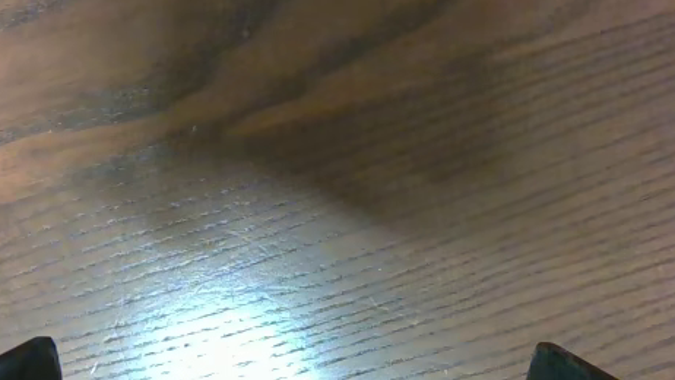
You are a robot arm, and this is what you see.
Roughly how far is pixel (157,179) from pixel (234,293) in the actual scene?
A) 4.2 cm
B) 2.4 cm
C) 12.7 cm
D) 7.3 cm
A

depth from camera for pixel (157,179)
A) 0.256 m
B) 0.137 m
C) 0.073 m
B

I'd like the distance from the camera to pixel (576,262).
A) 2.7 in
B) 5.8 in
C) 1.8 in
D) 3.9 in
B

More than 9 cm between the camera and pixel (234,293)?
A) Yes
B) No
A

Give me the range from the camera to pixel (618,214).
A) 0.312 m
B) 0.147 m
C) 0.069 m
B

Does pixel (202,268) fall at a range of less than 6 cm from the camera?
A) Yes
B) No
B

